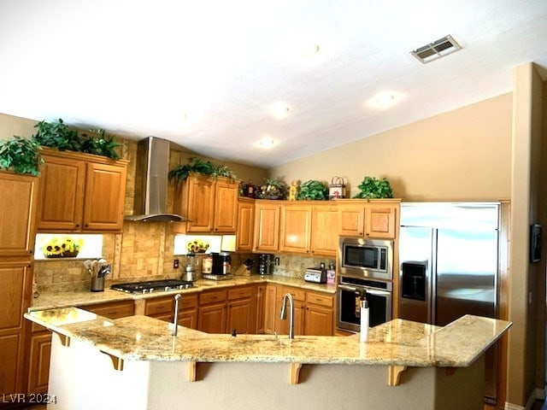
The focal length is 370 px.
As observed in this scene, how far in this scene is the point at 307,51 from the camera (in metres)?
3.00

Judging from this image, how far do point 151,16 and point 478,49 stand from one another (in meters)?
2.78

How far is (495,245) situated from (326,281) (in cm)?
241

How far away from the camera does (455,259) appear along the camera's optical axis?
157 inches

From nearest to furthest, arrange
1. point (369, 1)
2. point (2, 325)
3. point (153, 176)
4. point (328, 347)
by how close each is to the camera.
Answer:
point (328, 347) < point (369, 1) < point (2, 325) < point (153, 176)

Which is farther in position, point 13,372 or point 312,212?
point 312,212

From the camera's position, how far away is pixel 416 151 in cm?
496

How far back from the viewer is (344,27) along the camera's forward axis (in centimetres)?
276

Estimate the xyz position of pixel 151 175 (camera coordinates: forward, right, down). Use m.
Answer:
(4.59, -1.52, -0.37)

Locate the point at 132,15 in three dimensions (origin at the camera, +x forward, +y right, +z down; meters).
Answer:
(2.41, -0.92, -1.24)

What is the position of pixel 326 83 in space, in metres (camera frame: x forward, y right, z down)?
(3.61, 0.52, -1.20)

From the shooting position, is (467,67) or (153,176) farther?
(153,176)

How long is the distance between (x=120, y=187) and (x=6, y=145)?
1234 mm

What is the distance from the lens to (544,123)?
4227 millimetres

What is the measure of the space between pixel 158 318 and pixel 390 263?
2819 millimetres

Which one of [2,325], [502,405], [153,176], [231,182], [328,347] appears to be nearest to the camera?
[328,347]

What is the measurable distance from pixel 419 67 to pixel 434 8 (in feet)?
2.86

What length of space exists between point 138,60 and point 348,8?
165 centimetres

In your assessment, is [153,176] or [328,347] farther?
[153,176]

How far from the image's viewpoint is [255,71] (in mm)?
3281

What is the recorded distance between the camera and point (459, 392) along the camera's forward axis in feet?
7.86

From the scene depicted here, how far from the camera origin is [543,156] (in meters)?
4.21

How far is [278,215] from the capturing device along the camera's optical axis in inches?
230
